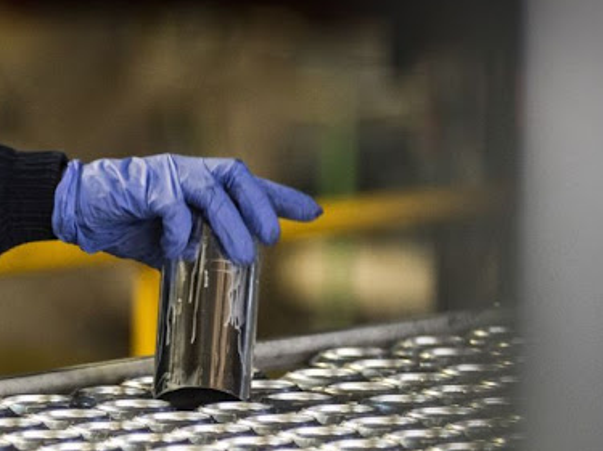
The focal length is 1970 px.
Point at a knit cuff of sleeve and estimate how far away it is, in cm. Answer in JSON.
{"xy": [31, 196], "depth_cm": 136.5}
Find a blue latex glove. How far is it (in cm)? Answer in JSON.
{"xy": [169, 203], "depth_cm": 134.9}
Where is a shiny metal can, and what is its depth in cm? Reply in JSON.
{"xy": [206, 328], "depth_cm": 131.8}
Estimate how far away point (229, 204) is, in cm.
134.8
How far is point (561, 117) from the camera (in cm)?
77.6
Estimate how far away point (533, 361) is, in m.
0.805
